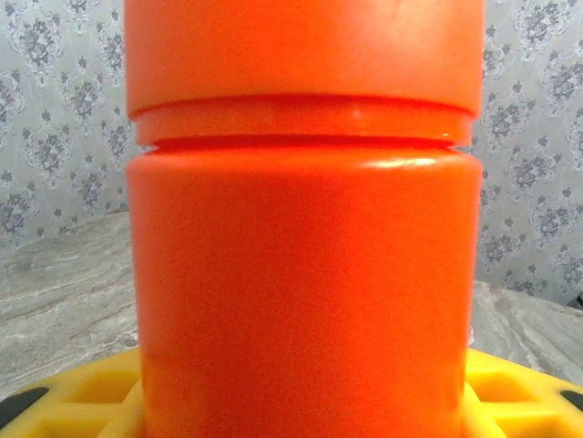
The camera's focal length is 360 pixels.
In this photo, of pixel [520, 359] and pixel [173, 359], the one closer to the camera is pixel [173, 359].
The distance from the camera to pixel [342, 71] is 4.3 centimetres.
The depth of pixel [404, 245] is 4.7 centimetres.
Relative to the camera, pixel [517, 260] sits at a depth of 57.5 centimetres.
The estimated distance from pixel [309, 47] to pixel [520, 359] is 45.3 centimetres.
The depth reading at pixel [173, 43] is 4.5 centimetres.
